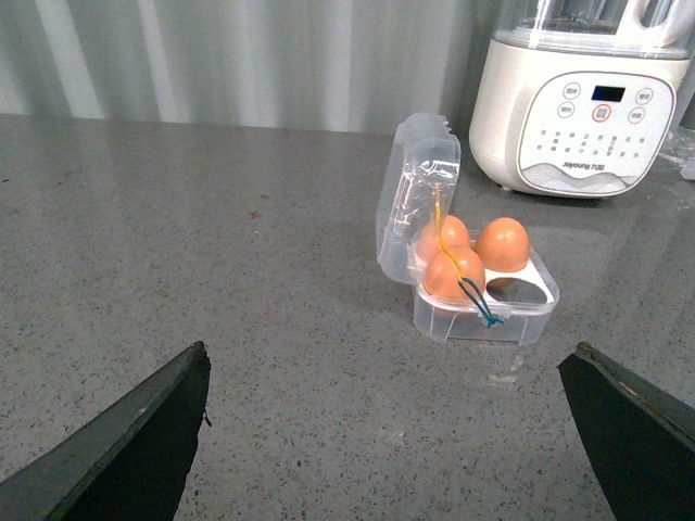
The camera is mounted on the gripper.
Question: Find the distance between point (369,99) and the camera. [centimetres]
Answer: 72.9 centimetres.

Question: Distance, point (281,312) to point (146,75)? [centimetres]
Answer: 59.9 centimetres.

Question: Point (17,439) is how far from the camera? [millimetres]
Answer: 229 millimetres.

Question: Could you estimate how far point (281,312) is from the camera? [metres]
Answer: 0.328 metres.

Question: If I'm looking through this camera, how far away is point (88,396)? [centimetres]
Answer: 25.3 centimetres.

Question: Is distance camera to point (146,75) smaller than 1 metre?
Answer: Yes.

